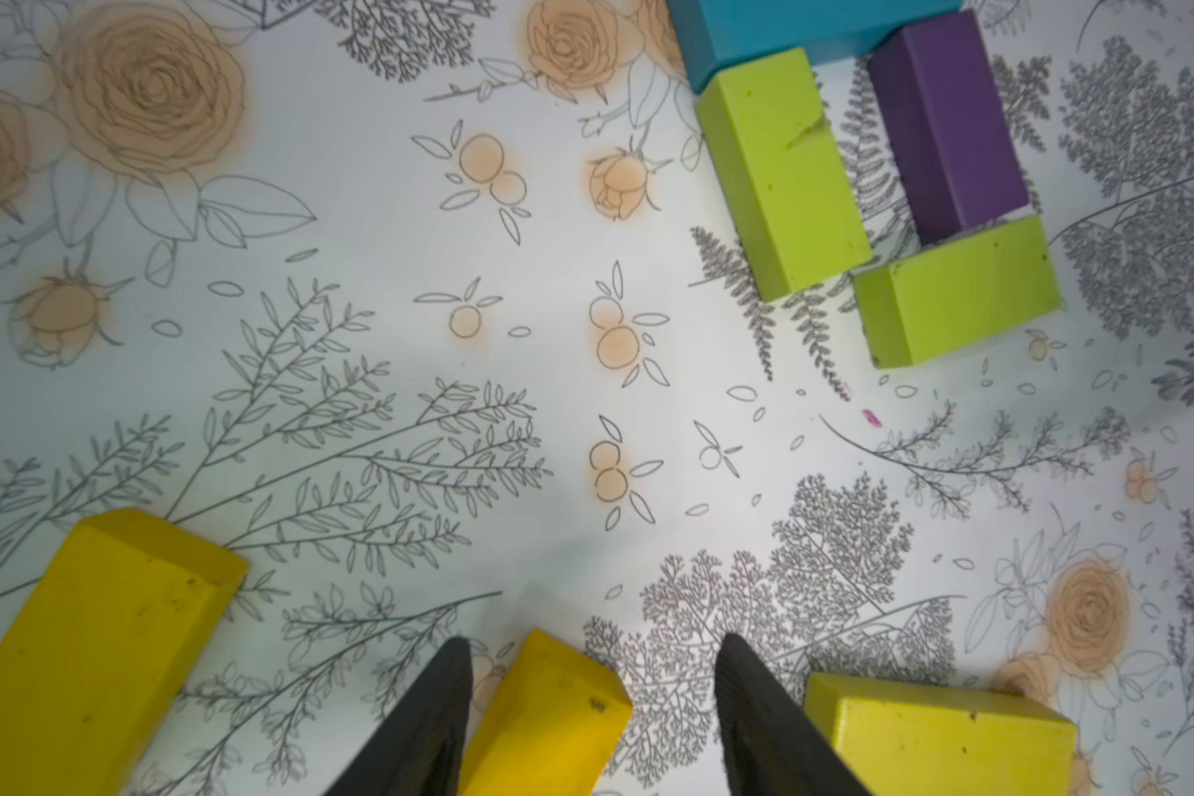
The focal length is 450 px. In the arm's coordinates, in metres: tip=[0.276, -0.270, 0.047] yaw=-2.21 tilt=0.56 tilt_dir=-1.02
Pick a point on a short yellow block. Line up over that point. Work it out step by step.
Short yellow block: pixel (550, 711)
Where the gripper would land: (560, 599)
Gap right in the picture ≈ -0.005 m
Gap up in the picture ≈ -0.020 m
Picture right, in the arm's axes = (cos(yaw), sin(yaw)) = (cos(-2.21), sin(-2.21)) = (-0.597, -0.803)
Picture up, in the arm's axes = (-sin(yaw), cos(yaw)) = (0.803, -0.597)
Move = gap right × picture right + gap up × picture up = -0.005 × (-0.597, -0.803) + (-0.020) × (0.803, -0.597) = (-0.013, 0.016) m
Target = tip + move = (0.276, -0.270) + (-0.013, 0.016) = (0.263, -0.254) m
Distance to move = √((-0.013)² + 0.016²) = 0.021 m
Already lined up (within 0.02 m)? 0.021 ≥ 0.02, so no
